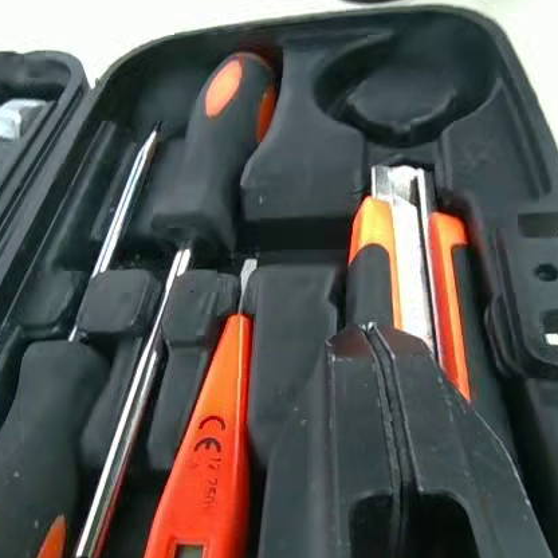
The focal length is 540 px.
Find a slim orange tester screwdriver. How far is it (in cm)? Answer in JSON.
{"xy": [207, 475], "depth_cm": 10.2}
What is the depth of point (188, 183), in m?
0.15
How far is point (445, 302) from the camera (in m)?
0.12
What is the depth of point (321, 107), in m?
0.17
